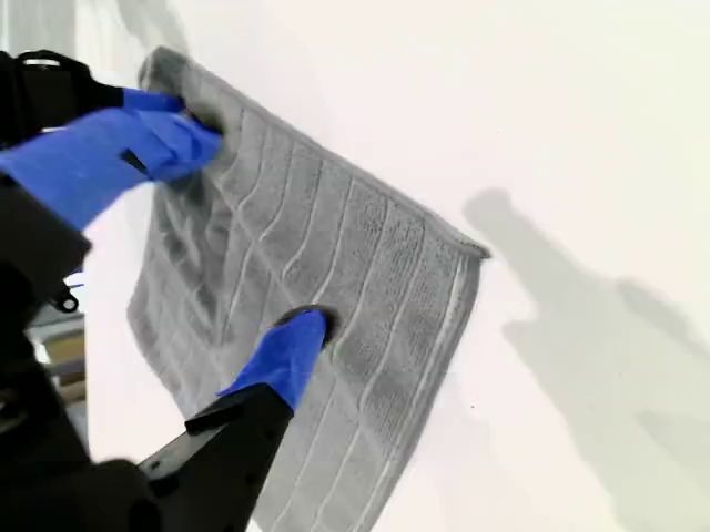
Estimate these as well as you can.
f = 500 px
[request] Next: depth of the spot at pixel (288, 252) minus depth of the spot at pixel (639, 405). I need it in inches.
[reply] 5.4 inches
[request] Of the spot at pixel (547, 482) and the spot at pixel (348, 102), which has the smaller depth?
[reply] The spot at pixel (547, 482)
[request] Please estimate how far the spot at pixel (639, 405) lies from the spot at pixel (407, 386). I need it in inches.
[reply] 4.3 inches
